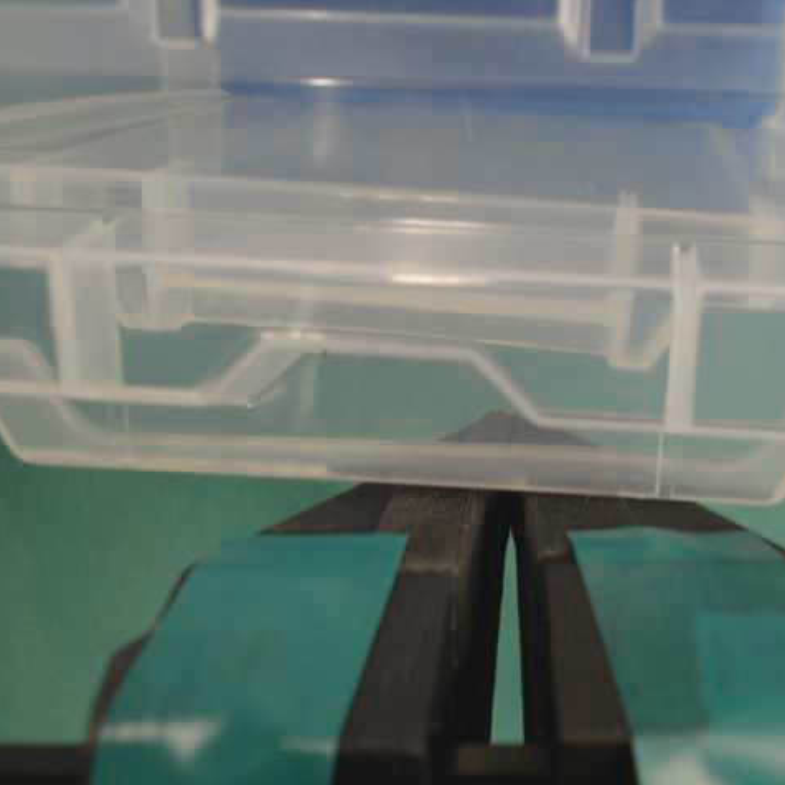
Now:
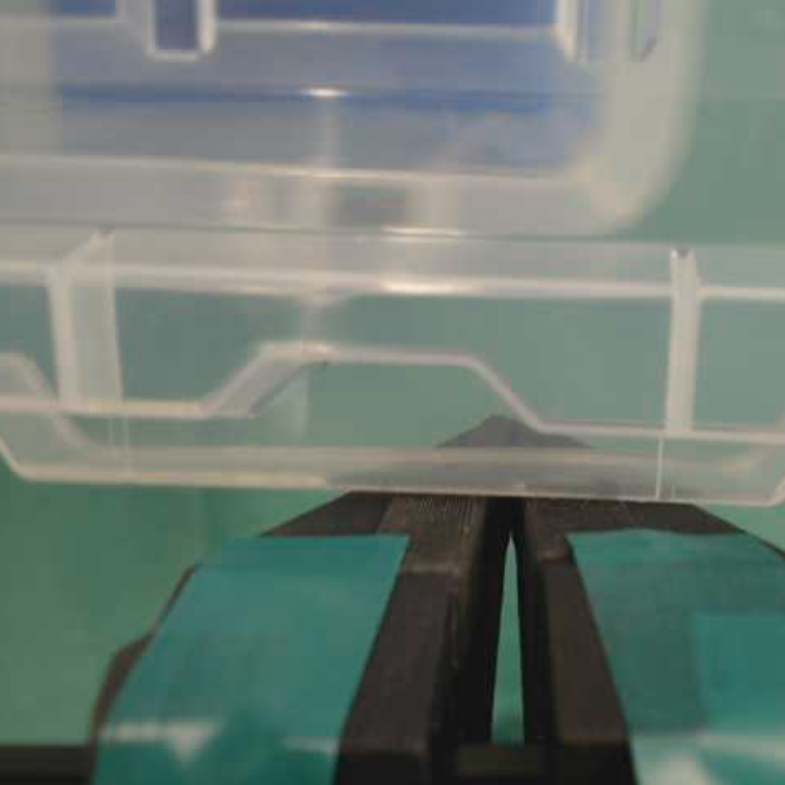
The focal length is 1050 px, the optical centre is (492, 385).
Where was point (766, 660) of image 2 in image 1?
on the gripper
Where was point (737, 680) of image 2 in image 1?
on the gripper
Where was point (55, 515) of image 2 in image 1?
[182, 519]
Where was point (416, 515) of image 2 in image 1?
on the gripper
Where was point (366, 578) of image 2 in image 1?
on the gripper
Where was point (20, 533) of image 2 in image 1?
[144, 537]
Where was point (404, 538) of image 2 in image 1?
on the gripper
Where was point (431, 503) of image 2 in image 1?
on the gripper
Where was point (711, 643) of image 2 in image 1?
on the gripper
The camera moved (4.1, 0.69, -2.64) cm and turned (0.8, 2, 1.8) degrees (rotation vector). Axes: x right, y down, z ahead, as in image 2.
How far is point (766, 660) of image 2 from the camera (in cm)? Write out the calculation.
Same point in image 1: it moves with the camera, so can't triangulate
Depth by eye ≈ 7.3 cm
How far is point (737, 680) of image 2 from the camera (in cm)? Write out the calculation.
Same point in image 1: it moves with the camera, so can't triangulate
Depth by eye ≈ 7.1 cm
